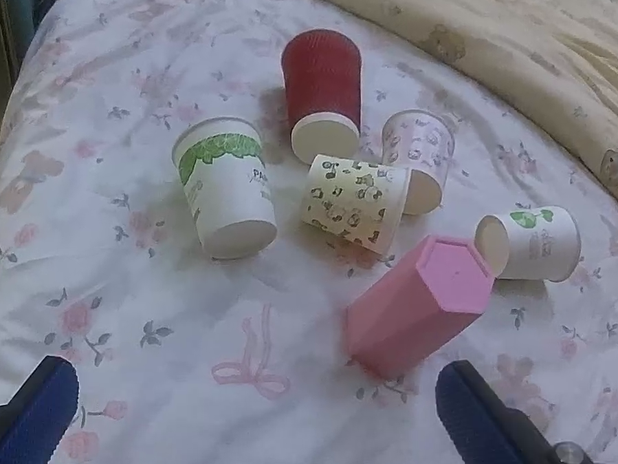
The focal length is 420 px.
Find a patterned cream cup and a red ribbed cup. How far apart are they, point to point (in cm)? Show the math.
Patterned cream cup: at (353, 202), depth ≈ 29.0 cm
Red ribbed cup: at (321, 89), depth ≈ 36.0 cm
Gap in the image plane ≈ 10.9 cm
Depth gap = 36.0 - 29.0 = 7.0 cm
Distance = sqrt(gap in the image plane^2 + depth gap^2) = sqrt(10.9^2 + 7.0^2) = 13.0 cm
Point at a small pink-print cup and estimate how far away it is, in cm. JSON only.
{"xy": [418, 157], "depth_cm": 31.8}
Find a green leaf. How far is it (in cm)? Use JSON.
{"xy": [531, 239], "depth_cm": 29.0}
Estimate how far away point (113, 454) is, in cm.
20.7
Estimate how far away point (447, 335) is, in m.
0.22
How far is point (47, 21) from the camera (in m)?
0.45
